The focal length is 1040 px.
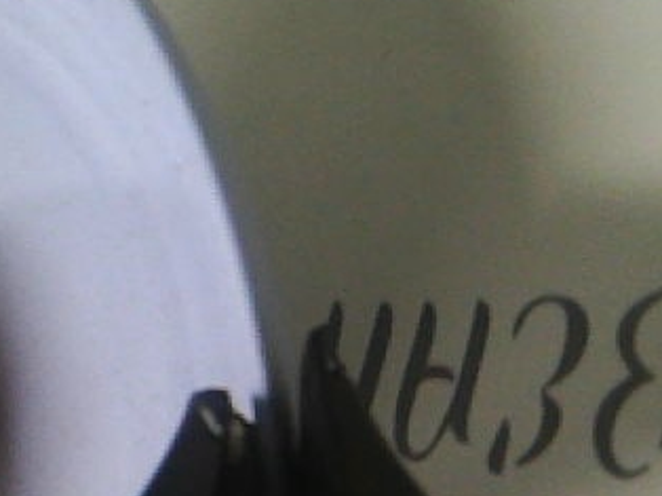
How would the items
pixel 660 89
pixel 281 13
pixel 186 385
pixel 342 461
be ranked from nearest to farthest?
pixel 342 461
pixel 186 385
pixel 660 89
pixel 281 13

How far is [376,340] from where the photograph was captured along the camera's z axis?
20.8cm

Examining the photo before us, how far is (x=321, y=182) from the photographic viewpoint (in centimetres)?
22.0

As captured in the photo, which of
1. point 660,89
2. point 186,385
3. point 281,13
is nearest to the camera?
point 186,385

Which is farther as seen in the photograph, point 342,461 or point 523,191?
point 523,191

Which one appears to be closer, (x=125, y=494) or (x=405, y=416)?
(x=125, y=494)

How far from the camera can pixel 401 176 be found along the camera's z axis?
0.209m

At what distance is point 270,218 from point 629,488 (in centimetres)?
9.1

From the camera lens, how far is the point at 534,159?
7.61 inches

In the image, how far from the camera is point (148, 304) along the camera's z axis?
0.475 ft

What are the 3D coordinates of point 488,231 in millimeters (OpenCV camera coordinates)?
(29, -3, 197)

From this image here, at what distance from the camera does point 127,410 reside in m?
0.147

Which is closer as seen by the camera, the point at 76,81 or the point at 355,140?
the point at 76,81

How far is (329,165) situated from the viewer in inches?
8.63

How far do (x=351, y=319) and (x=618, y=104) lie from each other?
0.219 feet

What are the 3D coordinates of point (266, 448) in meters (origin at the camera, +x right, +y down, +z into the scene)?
(-0.006, 0.019, 0.099)

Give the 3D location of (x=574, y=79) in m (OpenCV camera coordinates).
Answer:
(0.044, -0.031, 0.190)

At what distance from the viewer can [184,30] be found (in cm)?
24.9

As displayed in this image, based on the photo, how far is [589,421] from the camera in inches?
7.20

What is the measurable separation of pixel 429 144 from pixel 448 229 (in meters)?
0.018

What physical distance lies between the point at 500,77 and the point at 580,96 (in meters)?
0.016

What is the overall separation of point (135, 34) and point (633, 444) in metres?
0.105

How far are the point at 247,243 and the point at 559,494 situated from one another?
0.091m
